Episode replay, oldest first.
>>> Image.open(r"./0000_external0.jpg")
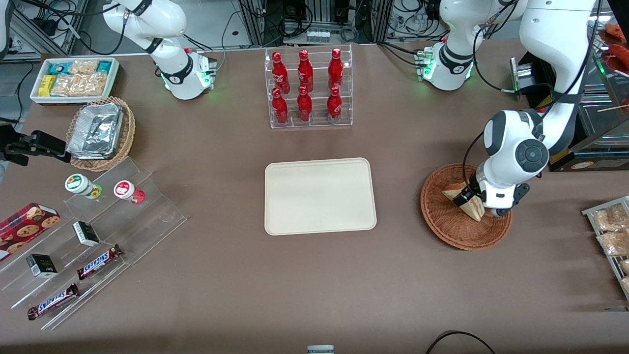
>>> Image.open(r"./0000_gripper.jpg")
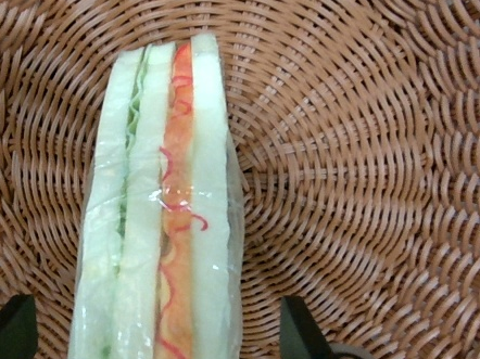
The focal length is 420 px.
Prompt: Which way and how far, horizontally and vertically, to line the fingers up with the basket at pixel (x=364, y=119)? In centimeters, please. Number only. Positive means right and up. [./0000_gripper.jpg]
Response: 9.3, 6.9

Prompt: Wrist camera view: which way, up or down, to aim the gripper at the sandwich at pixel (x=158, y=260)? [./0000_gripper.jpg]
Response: up

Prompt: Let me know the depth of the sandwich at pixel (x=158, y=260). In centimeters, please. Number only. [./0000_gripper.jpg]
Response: 13.3

